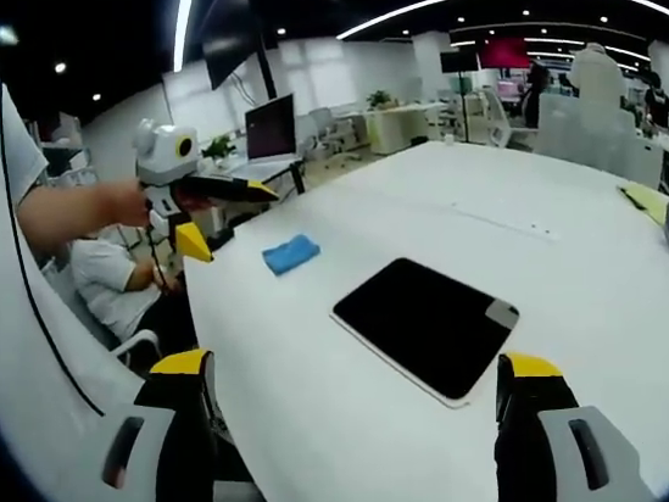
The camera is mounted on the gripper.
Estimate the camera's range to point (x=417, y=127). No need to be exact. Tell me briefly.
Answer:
Roughly 3.8 m from the viewpoint.
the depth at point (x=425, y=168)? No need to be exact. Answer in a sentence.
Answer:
The camera is 0.8 m from point (x=425, y=168).
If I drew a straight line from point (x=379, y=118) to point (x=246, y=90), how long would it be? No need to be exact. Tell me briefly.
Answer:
About 2.2 m.
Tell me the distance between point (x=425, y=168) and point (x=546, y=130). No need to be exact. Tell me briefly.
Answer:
Just about 0.6 m.
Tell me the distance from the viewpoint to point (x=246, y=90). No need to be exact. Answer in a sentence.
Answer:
Point (x=246, y=90) sits about 3.4 m away.
